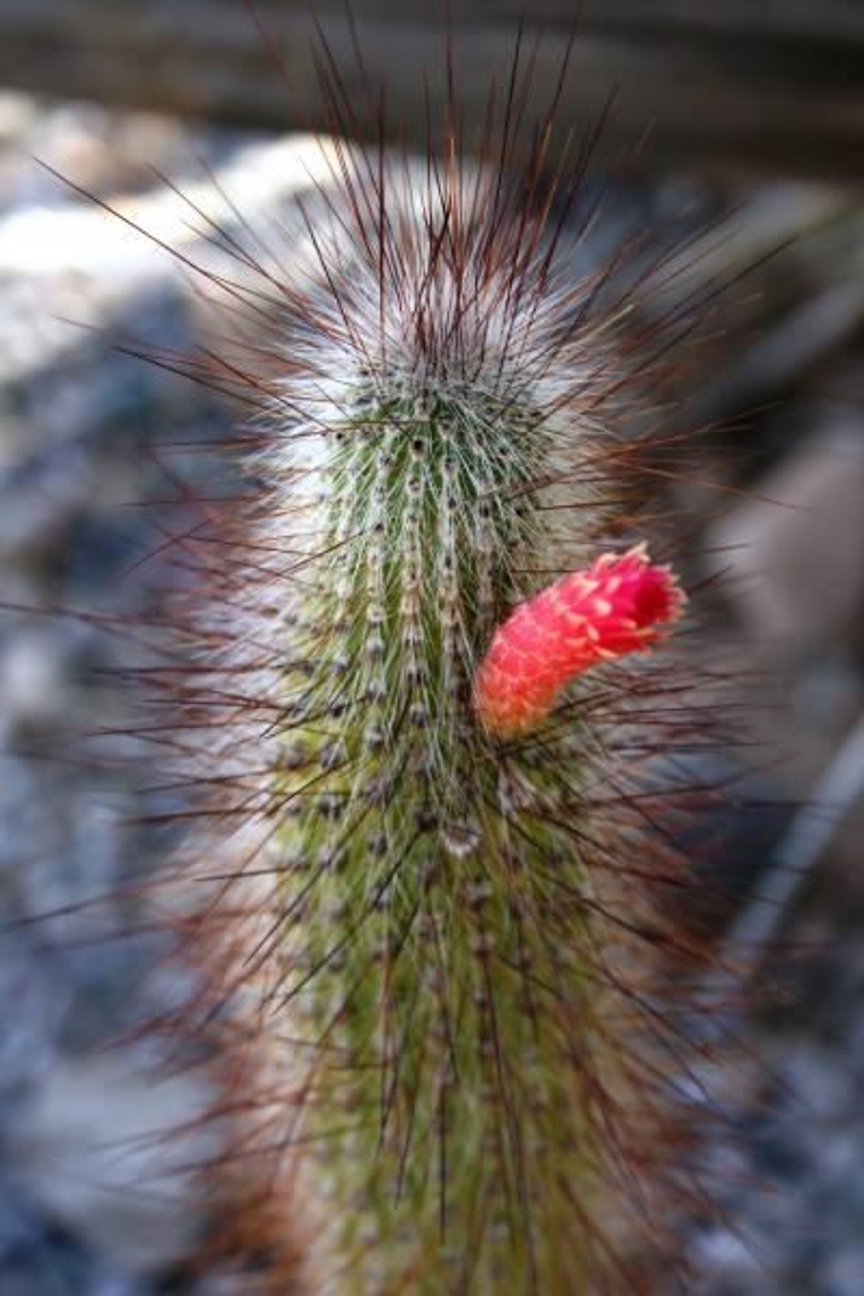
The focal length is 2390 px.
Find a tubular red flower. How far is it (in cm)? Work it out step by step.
Location: (573, 636)
Edges: (476, 707), (666, 567)
Apparent size = √((666 − 476)² + (707 − 567)²) = 236 px
Actual size ≈ 3.4 cm
Depth = focal length × actual size / apparent size = 2390 × 3.4 / 236 = 34.4 cm
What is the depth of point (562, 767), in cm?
38.2
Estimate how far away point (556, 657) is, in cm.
34.8
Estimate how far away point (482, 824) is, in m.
0.377
